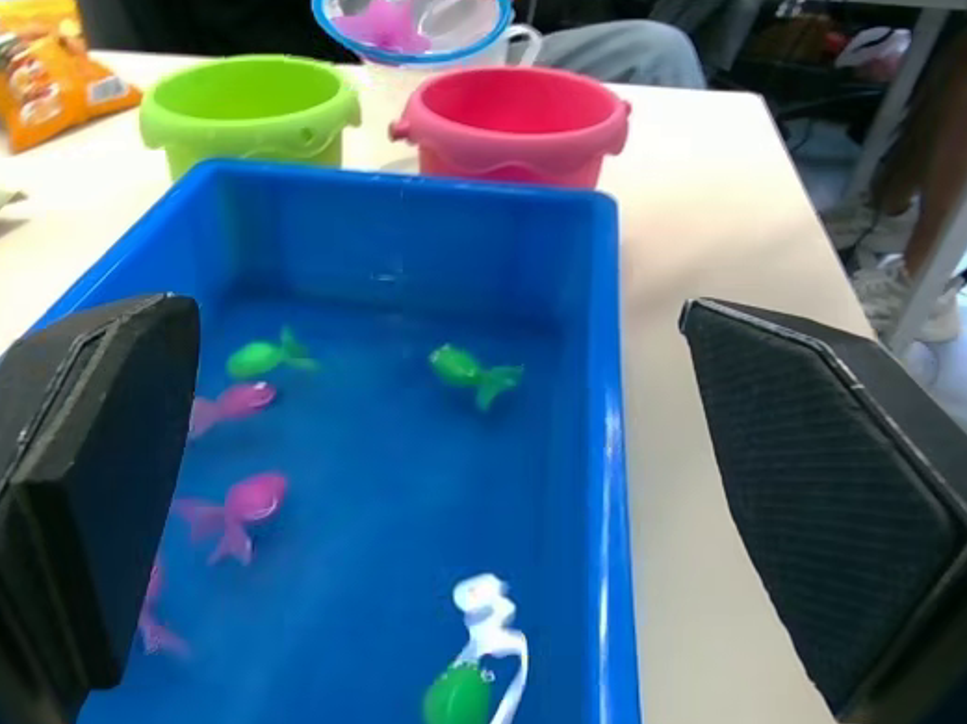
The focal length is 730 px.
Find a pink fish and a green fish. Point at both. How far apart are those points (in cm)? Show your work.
Pink fish: at (251, 502), depth ≈ 25.9 cm
Green fish: at (453, 366), depth ≈ 31.6 cm
Gap across the image ≈ 8.9 cm
Depth gap = 31.6 − 25.9 = 5.7 cm
Total distance = √(gap across the image² + depth gap²) = √(8.9² + 5.7²) = 10.6 cm
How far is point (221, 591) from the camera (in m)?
0.24
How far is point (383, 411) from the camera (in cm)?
30.4
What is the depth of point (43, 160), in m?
0.55
